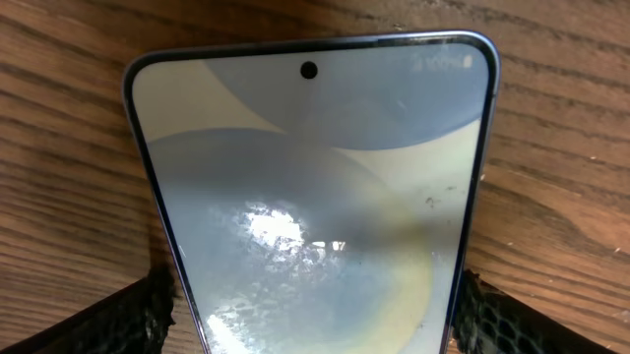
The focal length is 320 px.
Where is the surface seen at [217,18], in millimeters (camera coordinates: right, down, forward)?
(-20, -33, 66)

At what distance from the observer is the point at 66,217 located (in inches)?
3.34

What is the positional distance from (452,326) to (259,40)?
10.2cm

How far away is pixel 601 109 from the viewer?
7.7 cm

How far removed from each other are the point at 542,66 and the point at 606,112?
0.074 feet

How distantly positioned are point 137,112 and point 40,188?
36mm

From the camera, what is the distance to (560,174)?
85mm

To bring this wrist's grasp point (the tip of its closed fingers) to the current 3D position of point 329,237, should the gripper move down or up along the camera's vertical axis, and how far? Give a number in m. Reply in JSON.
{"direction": "up", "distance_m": 0.018}

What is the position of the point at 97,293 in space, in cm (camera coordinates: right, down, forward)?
(-6.7, 3.6, 9.7)

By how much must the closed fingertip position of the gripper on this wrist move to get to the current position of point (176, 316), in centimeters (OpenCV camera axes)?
(-4.4, 1.1, 0.8)

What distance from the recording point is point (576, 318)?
0.362 ft

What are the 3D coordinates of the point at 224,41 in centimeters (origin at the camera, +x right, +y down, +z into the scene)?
(-1.9, -2.9, 6.8)

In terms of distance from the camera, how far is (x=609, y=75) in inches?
2.91

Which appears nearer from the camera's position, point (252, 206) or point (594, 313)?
point (252, 206)

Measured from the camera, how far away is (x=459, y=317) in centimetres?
9.6

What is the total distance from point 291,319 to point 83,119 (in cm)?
7.8

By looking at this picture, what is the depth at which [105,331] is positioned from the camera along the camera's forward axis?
68mm

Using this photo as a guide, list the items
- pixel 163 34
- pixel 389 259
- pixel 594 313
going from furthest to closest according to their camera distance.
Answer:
pixel 594 313 → pixel 389 259 → pixel 163 34

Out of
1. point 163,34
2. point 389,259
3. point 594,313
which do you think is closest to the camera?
point 163,34

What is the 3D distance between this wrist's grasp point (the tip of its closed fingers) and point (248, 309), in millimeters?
20

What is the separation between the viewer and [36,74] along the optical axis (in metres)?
0.069

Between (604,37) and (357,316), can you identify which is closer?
(604,37)

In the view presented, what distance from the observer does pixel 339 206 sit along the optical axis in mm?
82

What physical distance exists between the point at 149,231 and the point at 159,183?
0.018m

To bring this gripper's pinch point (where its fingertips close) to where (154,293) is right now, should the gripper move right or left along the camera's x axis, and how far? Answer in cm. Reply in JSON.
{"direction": "left", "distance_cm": 4.3}

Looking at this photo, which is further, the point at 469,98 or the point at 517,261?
the point at 517,261
